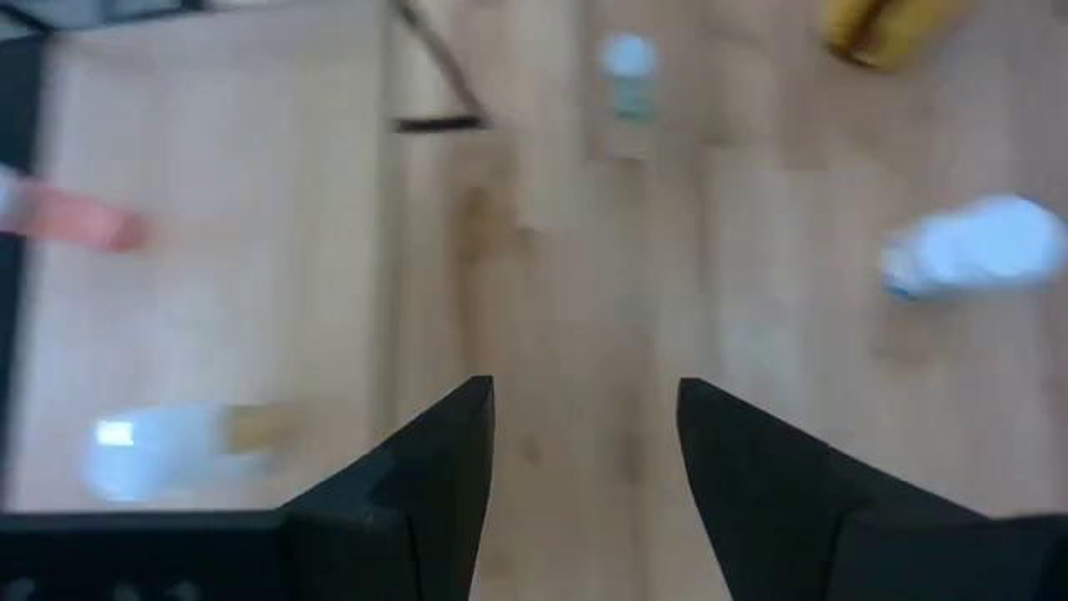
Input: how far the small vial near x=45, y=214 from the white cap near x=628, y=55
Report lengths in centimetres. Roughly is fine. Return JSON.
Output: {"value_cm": 30}
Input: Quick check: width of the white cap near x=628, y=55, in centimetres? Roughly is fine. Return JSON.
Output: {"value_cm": 3}
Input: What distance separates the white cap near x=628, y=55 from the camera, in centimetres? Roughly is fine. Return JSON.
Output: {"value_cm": 32}
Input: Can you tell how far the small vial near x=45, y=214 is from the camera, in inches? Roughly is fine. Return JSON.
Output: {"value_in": 9}
